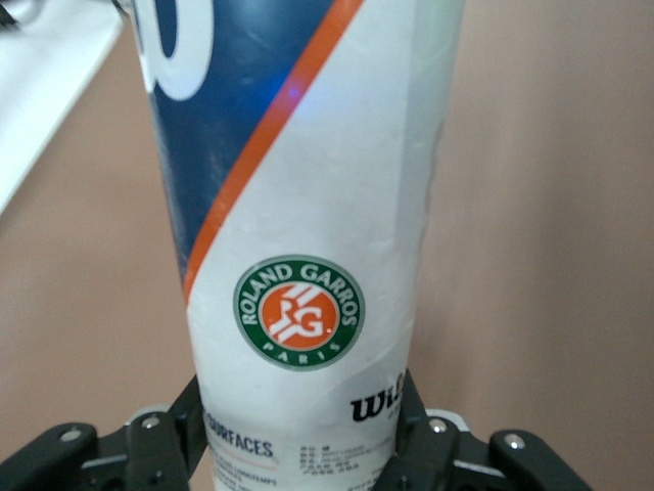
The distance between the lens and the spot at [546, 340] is 26 cm.
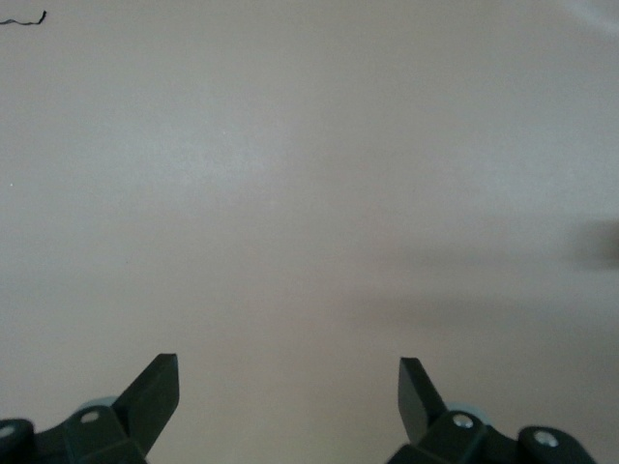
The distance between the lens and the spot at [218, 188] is 61 cm.
